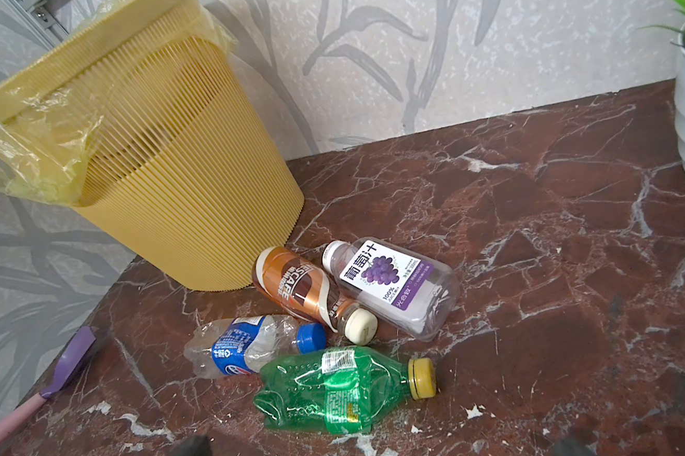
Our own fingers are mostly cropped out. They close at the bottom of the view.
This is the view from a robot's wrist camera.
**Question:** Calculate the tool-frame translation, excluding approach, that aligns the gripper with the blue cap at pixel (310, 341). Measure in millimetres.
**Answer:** Left by 62 mm, then down by 148 mm.

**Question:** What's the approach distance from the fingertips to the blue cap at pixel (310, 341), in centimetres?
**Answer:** 21.7 cm.

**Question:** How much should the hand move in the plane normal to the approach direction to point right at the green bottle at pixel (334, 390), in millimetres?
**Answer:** Left by 33 mm, then down by 151 mm.

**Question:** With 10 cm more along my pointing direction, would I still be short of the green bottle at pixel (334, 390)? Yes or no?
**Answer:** Yes.

